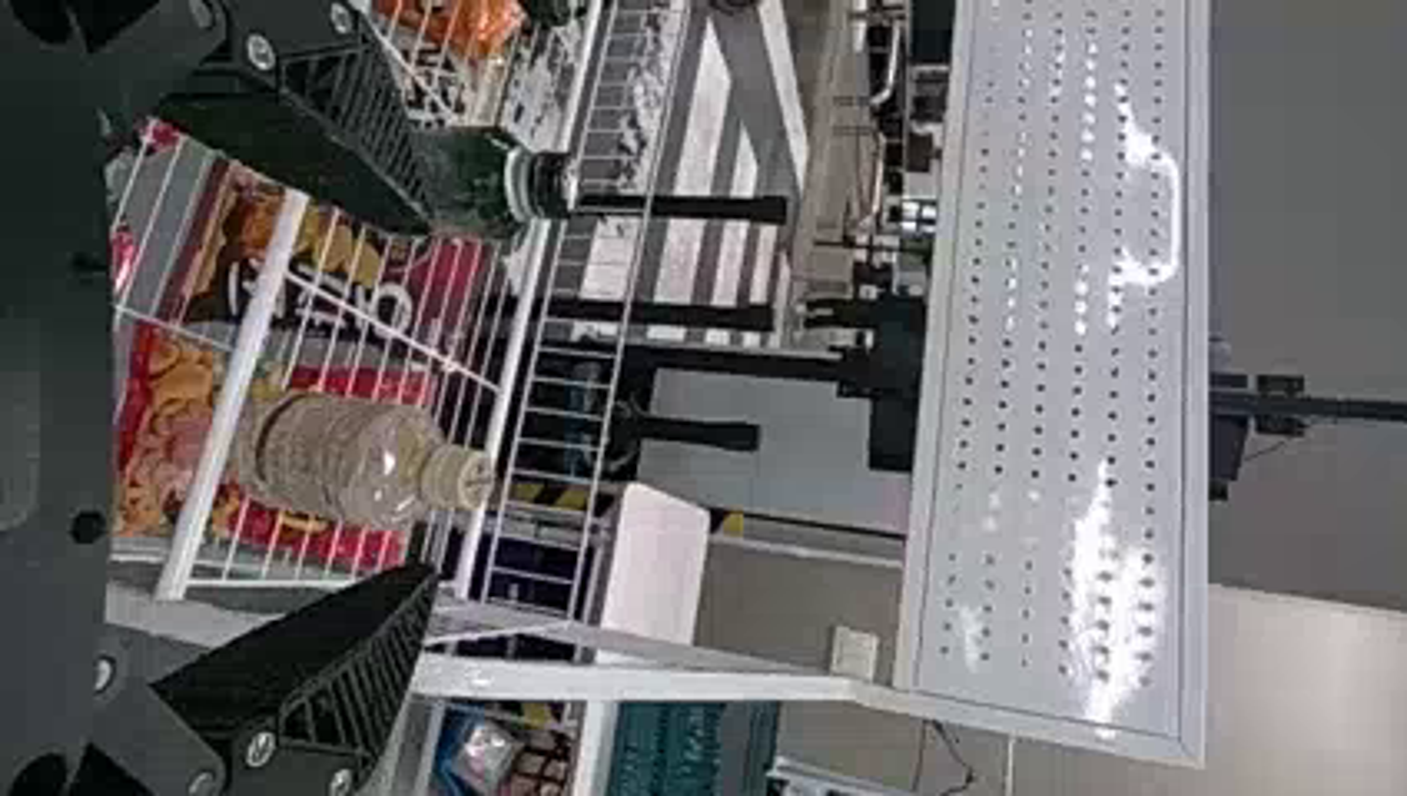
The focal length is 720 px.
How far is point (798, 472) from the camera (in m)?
2.27
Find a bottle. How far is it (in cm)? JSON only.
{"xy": [350, 459], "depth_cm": 34.1}
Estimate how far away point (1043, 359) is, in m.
0.53
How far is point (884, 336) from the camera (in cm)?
152.6
